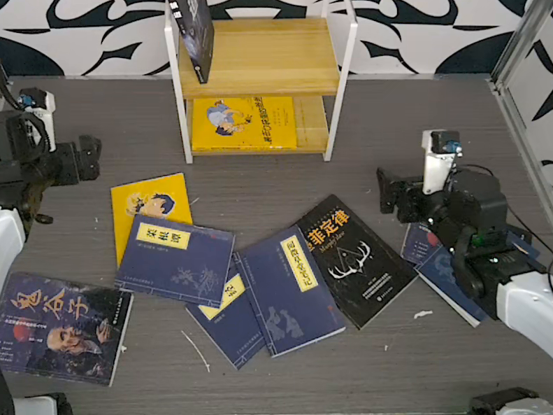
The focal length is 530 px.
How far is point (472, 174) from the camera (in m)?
0.68
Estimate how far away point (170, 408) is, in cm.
80.1
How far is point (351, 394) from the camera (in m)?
0.81
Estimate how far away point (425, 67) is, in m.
1.30
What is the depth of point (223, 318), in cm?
87.2
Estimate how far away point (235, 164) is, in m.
1.08
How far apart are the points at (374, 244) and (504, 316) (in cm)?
35.9
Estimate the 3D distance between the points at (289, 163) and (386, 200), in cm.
31.4
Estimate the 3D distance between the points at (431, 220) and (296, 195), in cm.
33.8
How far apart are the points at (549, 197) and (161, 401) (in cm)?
86.7
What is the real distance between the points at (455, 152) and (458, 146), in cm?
0.9
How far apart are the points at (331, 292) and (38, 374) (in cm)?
48.3
